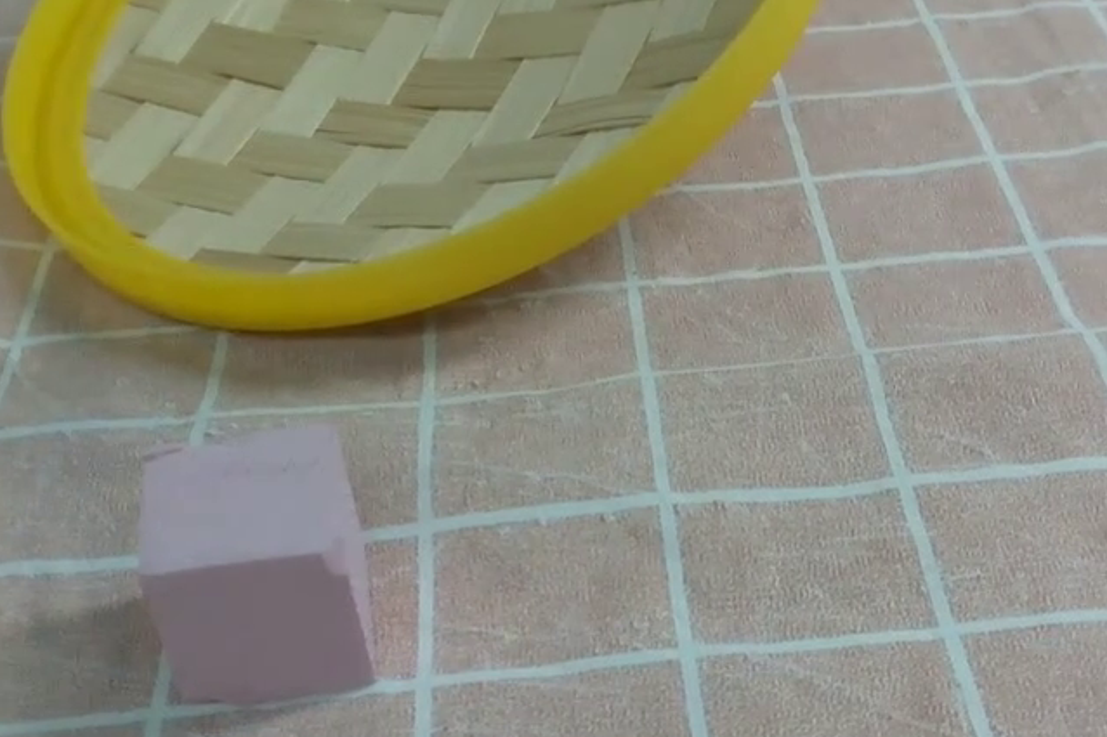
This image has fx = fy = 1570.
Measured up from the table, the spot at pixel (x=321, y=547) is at 34 mm.
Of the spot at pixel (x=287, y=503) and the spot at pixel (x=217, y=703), the spot at pixel (x=217, y=703) is lower.
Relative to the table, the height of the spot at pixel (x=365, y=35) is 18 mm.
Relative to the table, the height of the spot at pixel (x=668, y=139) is 41 mm.
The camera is 211 mm above the table.
